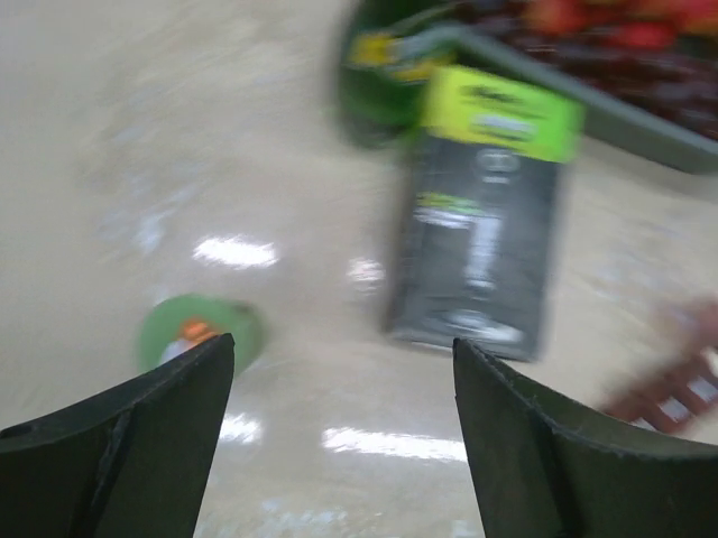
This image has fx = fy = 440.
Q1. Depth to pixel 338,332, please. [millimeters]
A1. 314 millimeters

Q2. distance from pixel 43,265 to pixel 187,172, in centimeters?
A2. 11.4 centimeters

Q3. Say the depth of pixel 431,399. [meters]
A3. 0.318 meters

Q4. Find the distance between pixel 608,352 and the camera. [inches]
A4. 13.3 inches

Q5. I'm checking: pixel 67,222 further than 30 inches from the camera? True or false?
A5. false

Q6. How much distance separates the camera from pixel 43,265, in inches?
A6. 11.5 inches

